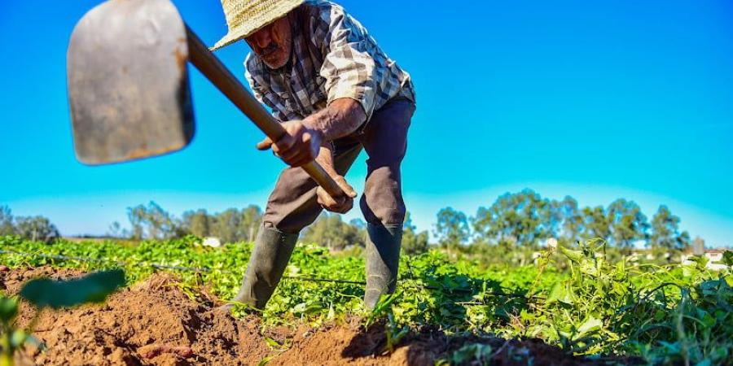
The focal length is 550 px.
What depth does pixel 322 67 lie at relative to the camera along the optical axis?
2.52 meters

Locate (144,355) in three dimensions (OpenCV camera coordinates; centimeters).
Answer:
(-85, 66, 213)

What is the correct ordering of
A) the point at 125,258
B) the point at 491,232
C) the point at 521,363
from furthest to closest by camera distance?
the point at 491,232 → the point at 125,258 → the point at 521,363

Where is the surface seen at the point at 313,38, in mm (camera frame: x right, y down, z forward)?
(-253, -697, 2670)

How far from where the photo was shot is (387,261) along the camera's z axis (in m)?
2.71

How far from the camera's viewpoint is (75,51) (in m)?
1.48

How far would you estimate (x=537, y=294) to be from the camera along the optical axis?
3.18 meters

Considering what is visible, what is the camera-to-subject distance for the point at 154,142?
4.46 ft

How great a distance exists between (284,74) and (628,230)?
584 inches

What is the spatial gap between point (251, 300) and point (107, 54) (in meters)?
1.98

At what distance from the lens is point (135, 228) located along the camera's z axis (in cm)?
1680

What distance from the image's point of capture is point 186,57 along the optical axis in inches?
53.7

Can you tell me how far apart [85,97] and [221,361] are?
135cm

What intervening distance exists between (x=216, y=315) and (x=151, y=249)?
231 inches

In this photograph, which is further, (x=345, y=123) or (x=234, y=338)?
(x=234, y=338)

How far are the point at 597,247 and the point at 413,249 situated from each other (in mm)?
12519

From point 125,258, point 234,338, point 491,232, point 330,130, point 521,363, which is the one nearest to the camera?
point 521,363

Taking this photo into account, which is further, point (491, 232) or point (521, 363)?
point (491, 232)

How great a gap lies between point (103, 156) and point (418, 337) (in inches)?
43.2

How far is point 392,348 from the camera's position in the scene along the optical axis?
178 cm

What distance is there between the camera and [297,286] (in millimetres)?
3672

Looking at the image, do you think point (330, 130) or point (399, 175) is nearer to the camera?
point (330, 130)

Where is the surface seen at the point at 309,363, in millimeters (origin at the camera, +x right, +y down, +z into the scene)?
(-207, 654, 1999)
